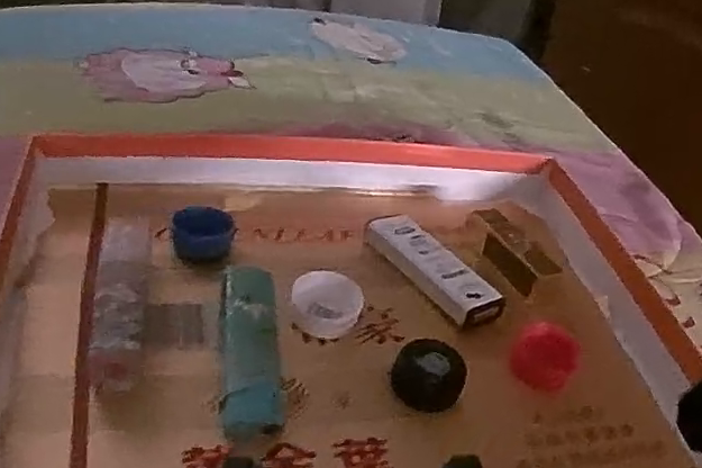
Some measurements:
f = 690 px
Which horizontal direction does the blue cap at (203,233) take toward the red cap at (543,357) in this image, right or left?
Right.

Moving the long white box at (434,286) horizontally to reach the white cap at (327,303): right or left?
Left.

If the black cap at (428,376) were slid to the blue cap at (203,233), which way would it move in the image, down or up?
Up.

